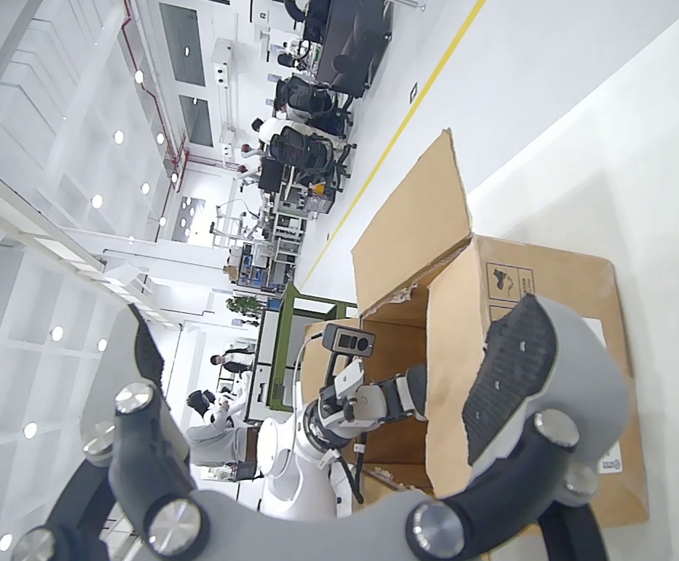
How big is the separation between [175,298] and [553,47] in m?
6.80

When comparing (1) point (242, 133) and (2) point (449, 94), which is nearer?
(2) point (449, 94)

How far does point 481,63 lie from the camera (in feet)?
6.11

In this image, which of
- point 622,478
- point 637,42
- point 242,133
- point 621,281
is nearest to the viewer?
point 622,478

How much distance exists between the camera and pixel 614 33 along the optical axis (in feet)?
3.51

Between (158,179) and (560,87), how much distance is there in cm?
658.4

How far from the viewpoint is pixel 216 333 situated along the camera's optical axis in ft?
22.04

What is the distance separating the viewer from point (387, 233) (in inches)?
19.26

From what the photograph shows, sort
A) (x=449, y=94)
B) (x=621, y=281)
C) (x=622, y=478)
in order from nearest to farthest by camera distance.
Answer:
(x=622, y=478) < (x=621, y=281) < (x=449, y=94)

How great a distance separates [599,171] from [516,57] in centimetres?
158.8

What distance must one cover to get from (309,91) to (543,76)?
3729 millimetres

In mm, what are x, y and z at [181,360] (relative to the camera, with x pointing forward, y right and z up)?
(6607, -3153, -1576)

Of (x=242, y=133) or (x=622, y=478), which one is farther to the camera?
(x=242, y=133)

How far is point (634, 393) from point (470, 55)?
2239 mm

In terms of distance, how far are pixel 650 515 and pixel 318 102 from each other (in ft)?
16.44

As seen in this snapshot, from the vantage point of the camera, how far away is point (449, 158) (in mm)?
356

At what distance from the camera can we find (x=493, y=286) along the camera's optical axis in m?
0.29

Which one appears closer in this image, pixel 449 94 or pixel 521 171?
pixel 521 171

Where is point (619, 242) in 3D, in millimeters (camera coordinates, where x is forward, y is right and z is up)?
(340, 272, 37)

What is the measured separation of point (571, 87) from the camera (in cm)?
123.6

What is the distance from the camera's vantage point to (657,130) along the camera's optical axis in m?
0.31

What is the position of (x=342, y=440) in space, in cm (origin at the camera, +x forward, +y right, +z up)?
(39.8, -0.1, -18.6)

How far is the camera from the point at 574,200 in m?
0.40
